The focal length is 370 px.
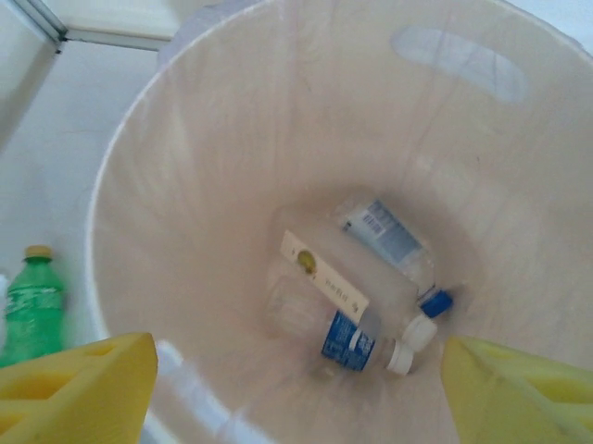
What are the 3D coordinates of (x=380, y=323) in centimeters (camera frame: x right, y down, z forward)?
(8.6, 10.1, 36.4)

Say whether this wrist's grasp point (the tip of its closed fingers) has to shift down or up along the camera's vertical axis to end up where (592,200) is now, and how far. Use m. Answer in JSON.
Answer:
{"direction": "up", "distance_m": 0.044}

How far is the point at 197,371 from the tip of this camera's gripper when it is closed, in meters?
0.135

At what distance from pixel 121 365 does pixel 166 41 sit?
2.262 ft

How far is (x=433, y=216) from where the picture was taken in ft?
1.219

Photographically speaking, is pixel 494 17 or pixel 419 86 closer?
pixel 494 17

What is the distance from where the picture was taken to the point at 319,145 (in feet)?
1.132

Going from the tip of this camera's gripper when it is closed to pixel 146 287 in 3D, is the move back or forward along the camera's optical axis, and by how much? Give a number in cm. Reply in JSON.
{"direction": "forward", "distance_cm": 11.6}

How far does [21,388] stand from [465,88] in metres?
0.264

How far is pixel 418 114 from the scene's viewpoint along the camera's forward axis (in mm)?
284

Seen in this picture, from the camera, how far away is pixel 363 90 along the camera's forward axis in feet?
0.923

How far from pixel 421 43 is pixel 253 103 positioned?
0.120m

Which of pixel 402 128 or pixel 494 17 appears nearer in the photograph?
pixel 494 17

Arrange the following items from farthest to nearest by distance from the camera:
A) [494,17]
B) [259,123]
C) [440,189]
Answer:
[440,189], [259,123], [494,17]

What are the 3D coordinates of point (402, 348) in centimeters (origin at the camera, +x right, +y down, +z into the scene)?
(10.7, 12.5, 36.0)

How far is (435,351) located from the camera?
1.218 ft

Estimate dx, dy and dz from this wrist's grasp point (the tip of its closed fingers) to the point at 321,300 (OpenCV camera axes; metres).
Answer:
(0.029, 0.057, 0.326)

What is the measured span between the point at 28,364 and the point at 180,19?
0.644m

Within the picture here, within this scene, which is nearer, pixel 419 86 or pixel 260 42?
pixel 260 42

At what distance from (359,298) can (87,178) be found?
18.00 inches

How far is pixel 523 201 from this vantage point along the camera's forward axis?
9.20 inches

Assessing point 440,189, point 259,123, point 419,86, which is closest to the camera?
point 419,86

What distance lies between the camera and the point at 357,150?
35.4 cm

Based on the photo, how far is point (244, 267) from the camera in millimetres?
381

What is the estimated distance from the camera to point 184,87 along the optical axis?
0.220m

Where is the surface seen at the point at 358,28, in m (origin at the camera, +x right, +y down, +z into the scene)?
(0.041, -0.125, 0.233)

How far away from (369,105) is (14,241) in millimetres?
556
